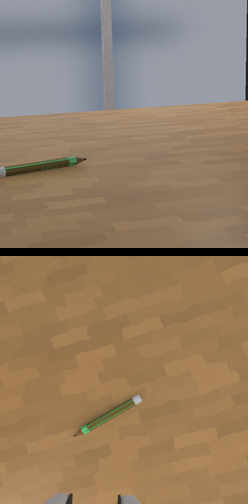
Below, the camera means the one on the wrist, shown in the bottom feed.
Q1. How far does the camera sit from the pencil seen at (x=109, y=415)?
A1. 16.1 in

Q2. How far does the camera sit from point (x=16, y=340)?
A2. 16.3 in

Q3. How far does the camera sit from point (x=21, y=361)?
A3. 16.3 in

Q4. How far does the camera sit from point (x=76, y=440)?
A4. 16.6 in

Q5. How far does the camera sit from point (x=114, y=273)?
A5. 16.1 in

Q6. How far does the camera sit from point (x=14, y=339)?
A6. 16.3 in

